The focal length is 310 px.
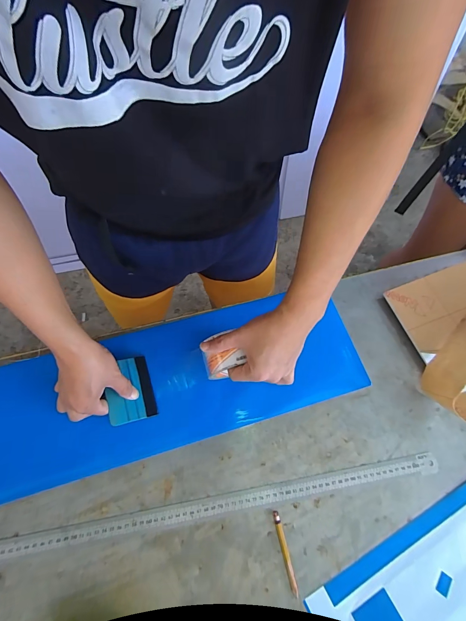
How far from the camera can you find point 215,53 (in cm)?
18.7

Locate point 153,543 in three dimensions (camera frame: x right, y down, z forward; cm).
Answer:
(-10.8, 31.6, 42.2)

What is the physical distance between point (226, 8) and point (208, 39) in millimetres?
17

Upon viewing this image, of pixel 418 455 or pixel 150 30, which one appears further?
pixel 418 455

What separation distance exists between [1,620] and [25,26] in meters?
0.597

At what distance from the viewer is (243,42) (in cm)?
18.7

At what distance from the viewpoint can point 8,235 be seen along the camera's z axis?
0.318 m

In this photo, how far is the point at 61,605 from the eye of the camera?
0.390m

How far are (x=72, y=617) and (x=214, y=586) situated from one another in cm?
17.9

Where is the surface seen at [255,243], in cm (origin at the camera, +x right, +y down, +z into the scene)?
(3.8, -11.7, 54.1)

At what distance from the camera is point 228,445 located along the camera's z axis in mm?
476

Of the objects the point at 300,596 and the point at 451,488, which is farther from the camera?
the point at 451,488

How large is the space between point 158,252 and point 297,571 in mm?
482

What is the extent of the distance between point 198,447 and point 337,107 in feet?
1.545

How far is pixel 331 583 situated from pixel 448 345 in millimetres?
396

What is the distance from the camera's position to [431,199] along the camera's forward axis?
32.39 inches

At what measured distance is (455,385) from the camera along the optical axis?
46.2 cm

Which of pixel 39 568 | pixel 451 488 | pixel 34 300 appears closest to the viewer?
pixel 34 300

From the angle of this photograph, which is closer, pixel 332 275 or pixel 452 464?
pixel 332 275

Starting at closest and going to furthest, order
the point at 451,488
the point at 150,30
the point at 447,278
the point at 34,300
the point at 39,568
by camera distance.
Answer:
1. the point at 150,30
2. the point at 34,300
3. the point at 39,568
4. the point at 451,488
5. the point at 447,278

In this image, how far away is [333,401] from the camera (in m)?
0.507

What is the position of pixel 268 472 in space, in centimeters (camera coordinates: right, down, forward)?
(5.3, 24.1, 46.4)

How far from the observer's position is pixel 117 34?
0.184m
